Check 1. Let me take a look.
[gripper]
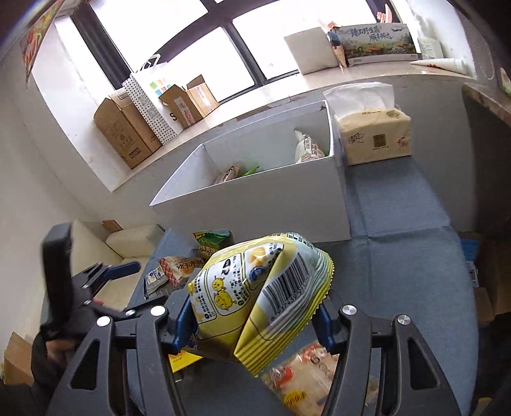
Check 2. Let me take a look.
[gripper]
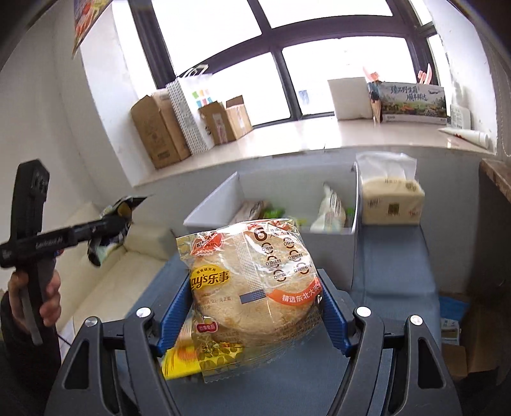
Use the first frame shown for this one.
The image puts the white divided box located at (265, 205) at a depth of 8.6 inches.
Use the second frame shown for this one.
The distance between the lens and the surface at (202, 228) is 12.6 inches.
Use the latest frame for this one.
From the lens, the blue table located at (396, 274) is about 9.6 inches away.
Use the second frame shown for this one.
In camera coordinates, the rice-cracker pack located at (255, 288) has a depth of 3.8 inches.
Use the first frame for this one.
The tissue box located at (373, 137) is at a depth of 10.1 inches.
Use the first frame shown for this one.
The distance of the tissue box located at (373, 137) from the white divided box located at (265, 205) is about 8.8 inches.
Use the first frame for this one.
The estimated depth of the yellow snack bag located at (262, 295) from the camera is 2.7 inches.
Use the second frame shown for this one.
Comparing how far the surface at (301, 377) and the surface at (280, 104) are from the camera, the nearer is the surface at (301, 377).
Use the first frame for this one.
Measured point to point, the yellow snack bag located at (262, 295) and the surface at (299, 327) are 0.9 inches apart.
